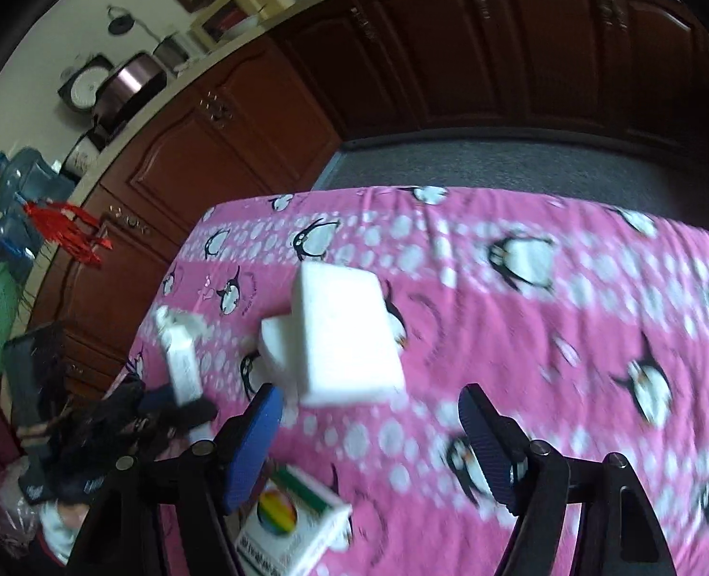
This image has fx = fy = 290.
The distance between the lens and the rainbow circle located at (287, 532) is 13 cm.
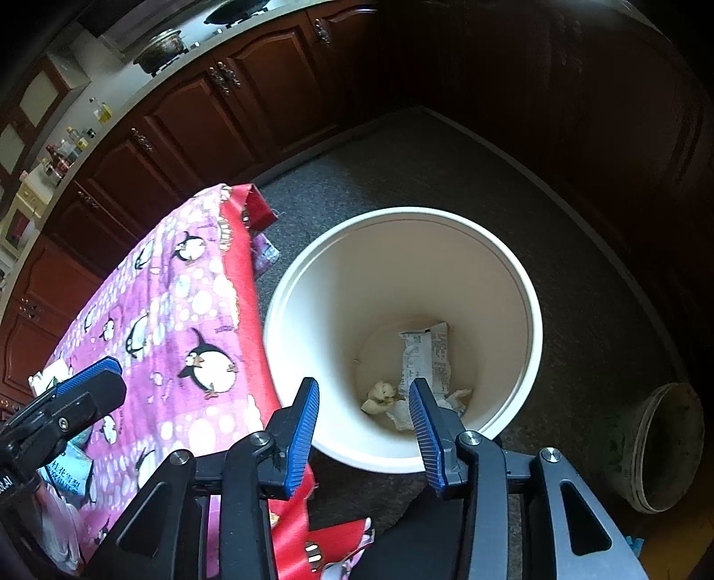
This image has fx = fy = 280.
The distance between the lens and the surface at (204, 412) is 15 cm.
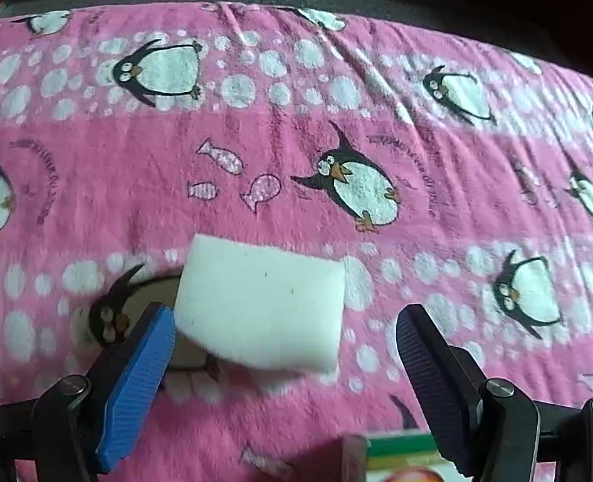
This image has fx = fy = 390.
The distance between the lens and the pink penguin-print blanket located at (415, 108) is 22 cm.
